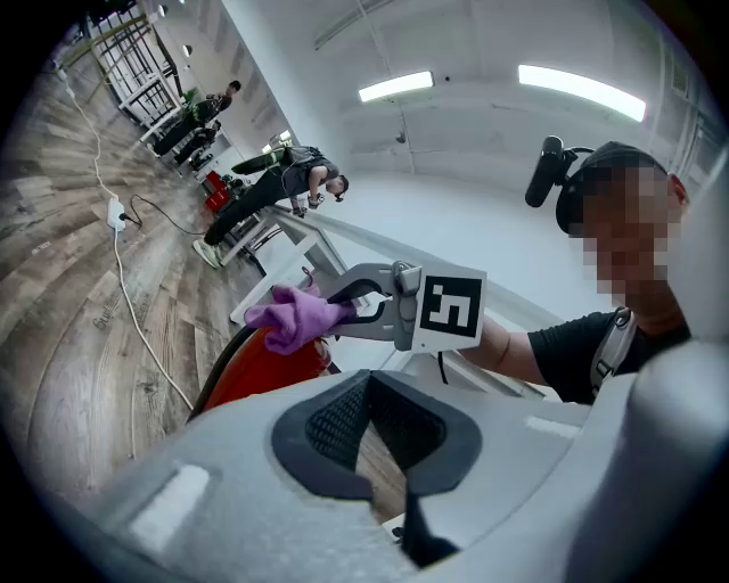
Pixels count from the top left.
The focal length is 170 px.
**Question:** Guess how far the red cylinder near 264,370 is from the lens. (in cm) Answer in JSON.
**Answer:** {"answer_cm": 20.1}

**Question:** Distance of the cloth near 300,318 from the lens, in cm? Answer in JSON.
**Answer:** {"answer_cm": 16.8}

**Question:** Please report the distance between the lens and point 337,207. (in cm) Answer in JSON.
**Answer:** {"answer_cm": 263.1}

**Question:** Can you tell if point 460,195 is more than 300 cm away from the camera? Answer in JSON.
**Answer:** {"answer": false}

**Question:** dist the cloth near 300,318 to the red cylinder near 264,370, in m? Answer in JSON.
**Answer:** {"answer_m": 0.112}

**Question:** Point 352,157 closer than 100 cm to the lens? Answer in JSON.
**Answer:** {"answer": false}

